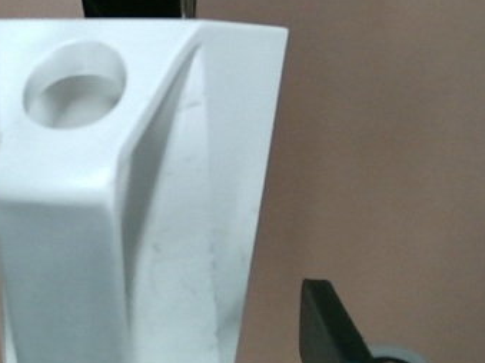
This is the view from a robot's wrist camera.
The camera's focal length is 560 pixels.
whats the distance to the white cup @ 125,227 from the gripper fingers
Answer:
Around 6.2 cm
